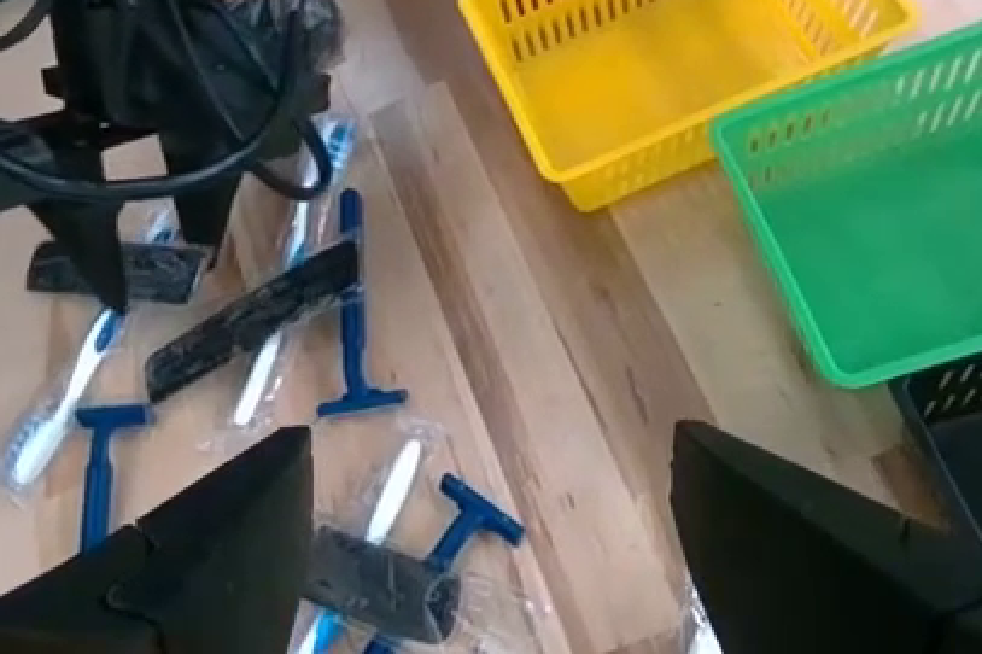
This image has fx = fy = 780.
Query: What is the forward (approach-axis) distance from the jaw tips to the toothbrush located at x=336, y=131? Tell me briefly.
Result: 0.321 metres from the fingertips.
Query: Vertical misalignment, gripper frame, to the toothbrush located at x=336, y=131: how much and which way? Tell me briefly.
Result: Jog 0.004 metres up.
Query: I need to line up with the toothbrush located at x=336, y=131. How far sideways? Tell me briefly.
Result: Close to 0.061 metres left.
